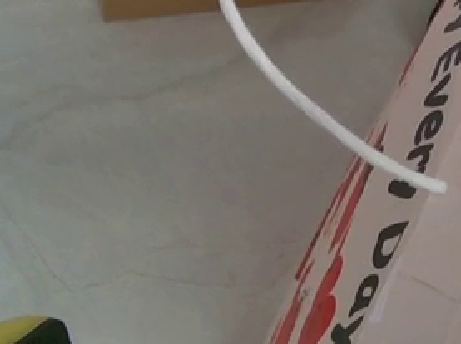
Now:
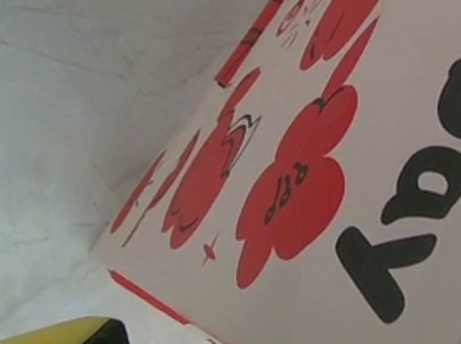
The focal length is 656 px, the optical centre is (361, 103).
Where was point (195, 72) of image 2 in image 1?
[280, 274]
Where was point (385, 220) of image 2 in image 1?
[350, 315]
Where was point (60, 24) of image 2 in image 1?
[181, 255]
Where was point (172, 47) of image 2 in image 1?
[261, 258]
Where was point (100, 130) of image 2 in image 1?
[216, 330]
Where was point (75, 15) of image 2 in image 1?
[191, 247]
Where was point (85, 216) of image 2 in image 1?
out of view
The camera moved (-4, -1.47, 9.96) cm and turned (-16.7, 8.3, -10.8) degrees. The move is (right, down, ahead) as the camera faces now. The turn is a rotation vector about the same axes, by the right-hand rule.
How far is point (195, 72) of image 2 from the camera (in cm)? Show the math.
Same point in image 1: (280, 274)
Lens distortion: small
Without the rotation = (280, 274) rotated by (16.7, -8.3, 10.8) degrees = (172, 55)
Disparity in x = 172 - 195 = -23 px
Pixels from centre = 172 - 361 = -189 px
Depth = (focal length * move right - pixels from centre * move ahead) / disparity = (656 * (-4) - (-189) * 9.96) / (-23) = (-2624 - (-1882.44)) / (-23) = -741.56 / (-23) = 32.2 cm
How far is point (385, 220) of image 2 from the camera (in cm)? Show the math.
Same point in image 1: (350, 315)
Lens distortion: small
Without the rotation = (350, 315) rotated by (16.7, -8.3, 10.8) degrees = (236, 105)
Disparity in x = 236 - 385 = -149 px
Pixels from centre = 236 - 361 = -125 px
Depth = (focal length * move right - pixels from centre * move ahead) / disparity = (656 * (-4) - (-125) * 9.96) / (-149) = (-2624 - (-1245)) / (-149) = -1379 / (-149) = 9.3 cm
